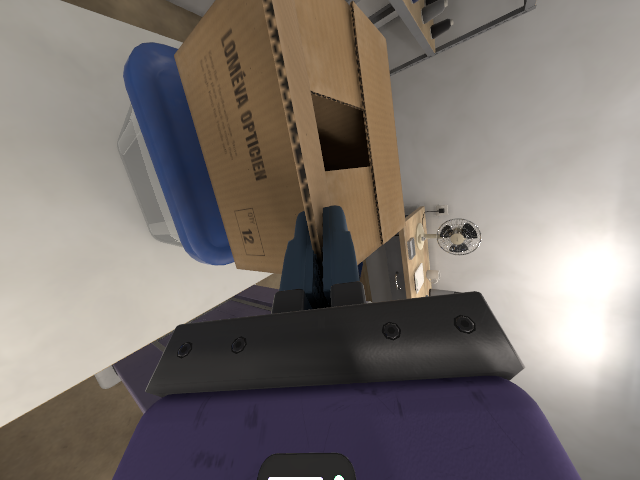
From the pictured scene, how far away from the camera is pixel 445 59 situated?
1.549 metres

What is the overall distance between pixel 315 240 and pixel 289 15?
0.115 m

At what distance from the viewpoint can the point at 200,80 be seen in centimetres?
22.8

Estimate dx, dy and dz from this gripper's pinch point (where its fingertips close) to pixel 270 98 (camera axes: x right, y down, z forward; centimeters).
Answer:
(-4.4, -11.2, 5.2)

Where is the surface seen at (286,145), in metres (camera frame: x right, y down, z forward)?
(-0.028, -0.079, 0.188)

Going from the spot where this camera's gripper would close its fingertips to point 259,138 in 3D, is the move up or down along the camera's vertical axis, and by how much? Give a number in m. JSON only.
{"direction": "up", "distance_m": 0.088}

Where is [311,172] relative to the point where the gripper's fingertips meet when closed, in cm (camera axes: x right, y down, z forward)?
(-0.7, -2.7, -2.8)

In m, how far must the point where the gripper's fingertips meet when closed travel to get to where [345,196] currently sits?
0.089

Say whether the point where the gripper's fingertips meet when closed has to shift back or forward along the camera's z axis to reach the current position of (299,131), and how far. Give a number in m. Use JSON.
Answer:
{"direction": "back", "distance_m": 0.043}

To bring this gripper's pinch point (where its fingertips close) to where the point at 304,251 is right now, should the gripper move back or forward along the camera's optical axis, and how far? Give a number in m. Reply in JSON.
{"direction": "back", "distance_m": 0.035}

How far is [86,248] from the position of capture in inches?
15.49

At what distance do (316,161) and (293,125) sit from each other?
0.045 meters

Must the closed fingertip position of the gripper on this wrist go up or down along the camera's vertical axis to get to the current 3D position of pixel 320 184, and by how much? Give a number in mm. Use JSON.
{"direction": "up", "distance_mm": 29}

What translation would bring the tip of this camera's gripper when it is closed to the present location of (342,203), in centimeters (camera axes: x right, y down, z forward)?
(1.7, -3.0, 7.4)

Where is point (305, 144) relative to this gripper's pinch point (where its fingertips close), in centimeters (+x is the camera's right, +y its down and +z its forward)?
(-1.0, -3.8, -3.3)

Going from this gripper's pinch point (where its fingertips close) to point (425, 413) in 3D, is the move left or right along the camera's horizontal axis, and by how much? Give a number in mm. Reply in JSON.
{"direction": "right", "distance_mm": 18}

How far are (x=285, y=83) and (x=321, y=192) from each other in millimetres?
58

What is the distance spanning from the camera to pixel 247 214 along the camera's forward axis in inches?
9.74

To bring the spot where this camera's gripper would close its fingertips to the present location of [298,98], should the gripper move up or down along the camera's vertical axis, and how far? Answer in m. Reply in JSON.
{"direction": "up", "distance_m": 0.059}

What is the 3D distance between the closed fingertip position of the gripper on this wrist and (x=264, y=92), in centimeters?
13.8
